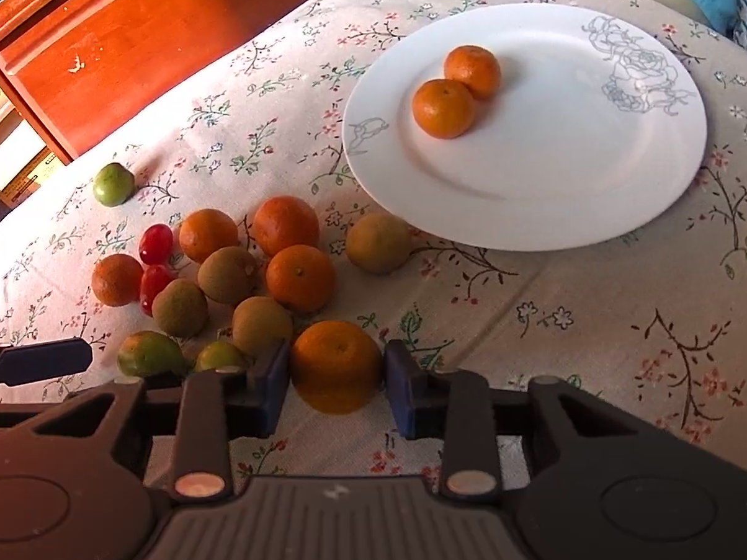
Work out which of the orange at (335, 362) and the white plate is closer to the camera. The orange.
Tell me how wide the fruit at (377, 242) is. 1.1 inches.
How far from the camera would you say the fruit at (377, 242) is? 7.7 inches.
